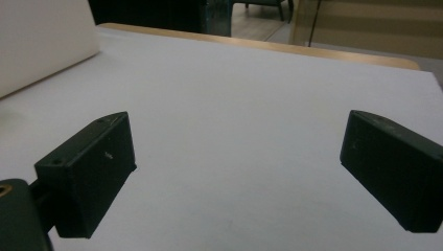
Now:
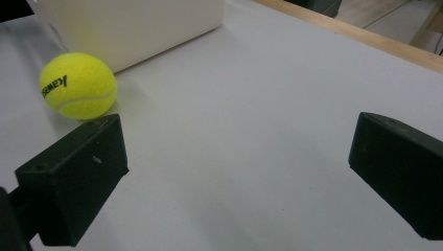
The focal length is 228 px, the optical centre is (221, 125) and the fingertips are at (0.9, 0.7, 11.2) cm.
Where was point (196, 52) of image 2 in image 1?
[77, 75]
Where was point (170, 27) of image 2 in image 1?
[42, 56]
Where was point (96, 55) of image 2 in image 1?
out of view
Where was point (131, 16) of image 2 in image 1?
out of view
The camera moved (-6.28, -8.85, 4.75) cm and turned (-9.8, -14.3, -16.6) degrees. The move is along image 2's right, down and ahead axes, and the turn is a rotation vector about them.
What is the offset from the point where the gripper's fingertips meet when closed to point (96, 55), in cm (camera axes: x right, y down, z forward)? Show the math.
In image 1: out of view, so can't triangulate
Depth ≈ 26.6 cm
Right of the camera = (x - centre x) · depth / focal length = (96 - 221) · 26.6 / 228 = -14.6 cm
Down from the camera = (y - centre y) · depth / focal length = (55 - 125) · 26.6 / 228 = -8.2 cm
Offset = (right, down, depth) - fingertips = (-14.6, -8.2, 26.6) - (0.9, 0.7, 11.2) = (-15.5, -8.9, 15.4) cm
Between the fingers? no
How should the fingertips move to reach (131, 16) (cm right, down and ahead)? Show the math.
In image 1: out of view, so can't triangulate
Depth ≈ 26.4 cm
Right of the camera = (x - centre x) · depth / focal length = (131 - 221) · 26.4 / 228 = -10.4 cm
Down from the camera = (y - centre y) · depth / focal length = (16 - 125) · 26.4 / 228 = -12.6 cm
Offset = (right, down, depth) - fingertips = (-10.4, -12.6, 26.4) - (0.9, 0.7, 11.2) = (-11.3, -13.3, 15.2) cm
Between the fingers? no
